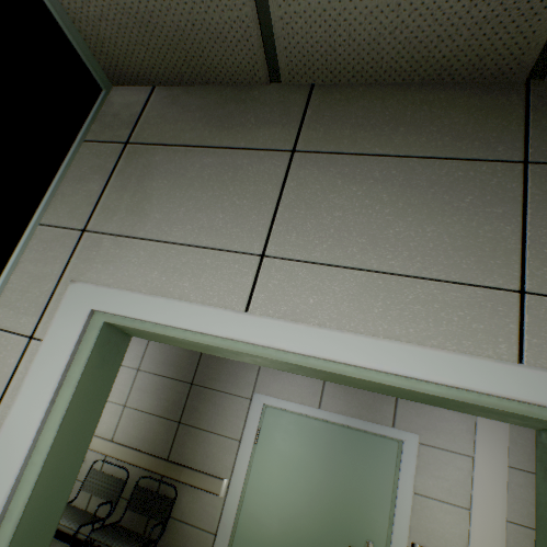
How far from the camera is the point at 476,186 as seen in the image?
1.26 meters

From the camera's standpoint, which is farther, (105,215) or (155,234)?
(105,215)

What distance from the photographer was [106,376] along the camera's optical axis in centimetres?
132

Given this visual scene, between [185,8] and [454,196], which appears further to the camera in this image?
[185,8]

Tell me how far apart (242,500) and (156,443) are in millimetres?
1260

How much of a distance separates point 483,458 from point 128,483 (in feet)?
12.9

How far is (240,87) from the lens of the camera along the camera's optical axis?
67.5 inches

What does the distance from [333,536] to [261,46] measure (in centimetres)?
410

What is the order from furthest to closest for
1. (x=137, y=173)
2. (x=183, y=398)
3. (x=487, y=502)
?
(x=183, y=398) → (x=487, y=502) → (x=137, y=173)

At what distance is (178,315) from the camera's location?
1.21 m

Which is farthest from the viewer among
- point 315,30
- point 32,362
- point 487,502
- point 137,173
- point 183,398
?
point 183,398

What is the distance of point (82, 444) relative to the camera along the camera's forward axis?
123cm

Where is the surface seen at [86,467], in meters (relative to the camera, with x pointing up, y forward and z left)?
(-2.43, 4.10, 2.35)

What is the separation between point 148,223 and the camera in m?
1.45

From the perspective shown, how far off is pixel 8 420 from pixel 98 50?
168 centimetres

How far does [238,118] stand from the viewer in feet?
5.33

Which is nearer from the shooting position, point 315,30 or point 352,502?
point 315,30

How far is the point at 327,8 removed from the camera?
4.45 ft

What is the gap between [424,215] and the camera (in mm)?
1246

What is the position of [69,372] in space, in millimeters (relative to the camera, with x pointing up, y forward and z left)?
(-357, 1204, 735)

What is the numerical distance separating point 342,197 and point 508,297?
62 cm

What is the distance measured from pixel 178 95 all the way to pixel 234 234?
0.89 metres

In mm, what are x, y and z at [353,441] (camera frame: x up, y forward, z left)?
(-1846, 3749, -871)
